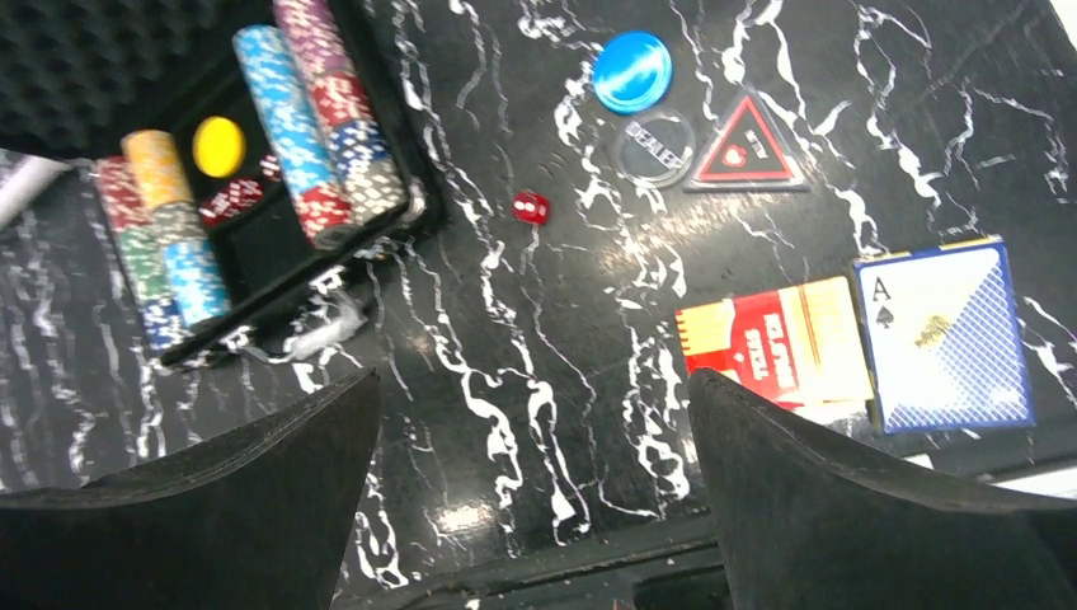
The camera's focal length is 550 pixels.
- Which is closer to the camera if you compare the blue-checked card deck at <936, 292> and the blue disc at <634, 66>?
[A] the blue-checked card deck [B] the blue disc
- [A] the blue-checked card deck
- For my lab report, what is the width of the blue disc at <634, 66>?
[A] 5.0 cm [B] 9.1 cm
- [A] 5.0 cm
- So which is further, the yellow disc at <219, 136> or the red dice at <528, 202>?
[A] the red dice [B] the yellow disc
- [B] the yellow disc
